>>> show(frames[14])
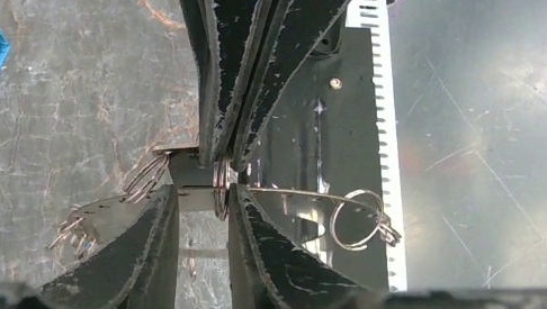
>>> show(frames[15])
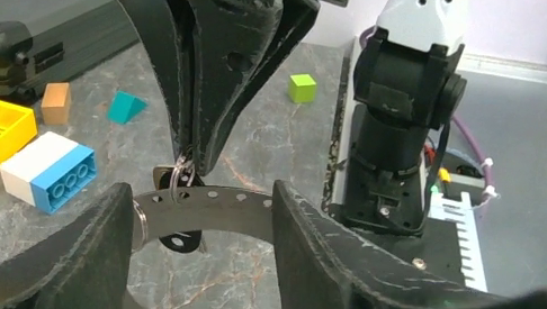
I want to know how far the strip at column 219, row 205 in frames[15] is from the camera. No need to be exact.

20 centimetres.

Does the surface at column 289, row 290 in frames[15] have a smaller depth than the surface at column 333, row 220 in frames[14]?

Yes.

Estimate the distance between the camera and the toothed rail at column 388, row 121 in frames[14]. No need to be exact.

44 centimetres.

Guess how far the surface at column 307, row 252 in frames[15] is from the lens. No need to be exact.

10 centimetres.

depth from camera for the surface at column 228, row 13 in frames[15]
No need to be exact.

11 centimetres.

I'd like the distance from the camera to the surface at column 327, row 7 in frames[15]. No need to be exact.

74 centimetres.

